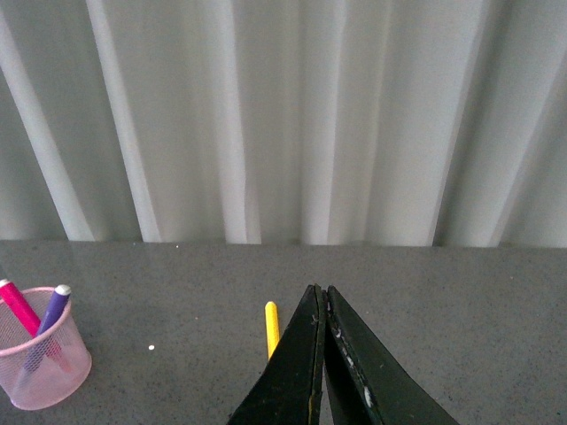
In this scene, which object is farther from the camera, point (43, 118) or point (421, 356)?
point (43, 118)

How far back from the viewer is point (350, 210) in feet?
2.05

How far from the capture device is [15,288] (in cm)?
36.4

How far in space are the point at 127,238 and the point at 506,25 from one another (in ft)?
2.36

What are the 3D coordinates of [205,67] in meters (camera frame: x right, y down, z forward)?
(-0.113, -0.218, 0.513)

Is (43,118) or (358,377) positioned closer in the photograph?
(358,377)

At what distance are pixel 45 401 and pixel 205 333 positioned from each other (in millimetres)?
178

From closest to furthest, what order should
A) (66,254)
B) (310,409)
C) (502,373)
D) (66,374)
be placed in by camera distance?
(310,409)
(66,374)
(502,373)
(66,254)

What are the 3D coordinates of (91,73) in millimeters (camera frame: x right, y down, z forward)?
(-294, -220, 535)

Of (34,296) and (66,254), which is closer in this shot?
(34,296)

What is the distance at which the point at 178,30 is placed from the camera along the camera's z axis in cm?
49.0

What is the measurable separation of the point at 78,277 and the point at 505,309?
0.64 m

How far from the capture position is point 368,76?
19.93 inches

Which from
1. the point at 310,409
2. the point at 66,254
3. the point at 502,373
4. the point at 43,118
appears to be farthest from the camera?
the point at 66,254

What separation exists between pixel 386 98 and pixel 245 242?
1.097ft

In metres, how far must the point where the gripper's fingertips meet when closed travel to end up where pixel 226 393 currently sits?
0.34

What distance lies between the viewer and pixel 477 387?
39.0 centimetres

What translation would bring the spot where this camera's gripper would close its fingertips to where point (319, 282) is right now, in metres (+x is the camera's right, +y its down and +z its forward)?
(0.047, 0.080, 0.446)

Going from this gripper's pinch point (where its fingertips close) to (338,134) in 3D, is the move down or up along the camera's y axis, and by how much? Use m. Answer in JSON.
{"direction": "up", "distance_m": 0.147}

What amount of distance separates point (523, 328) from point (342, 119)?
37.6 centimetres

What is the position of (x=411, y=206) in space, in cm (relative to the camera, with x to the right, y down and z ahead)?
(22.0, -1.7, 60.8)

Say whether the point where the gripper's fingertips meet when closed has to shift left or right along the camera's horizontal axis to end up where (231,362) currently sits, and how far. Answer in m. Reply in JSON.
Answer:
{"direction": "left", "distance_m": 0.070}

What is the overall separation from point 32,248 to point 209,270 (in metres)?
0.34

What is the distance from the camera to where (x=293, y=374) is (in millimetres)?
65

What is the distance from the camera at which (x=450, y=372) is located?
406 millimetres

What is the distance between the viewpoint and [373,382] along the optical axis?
0.207ft

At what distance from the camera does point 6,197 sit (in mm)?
622
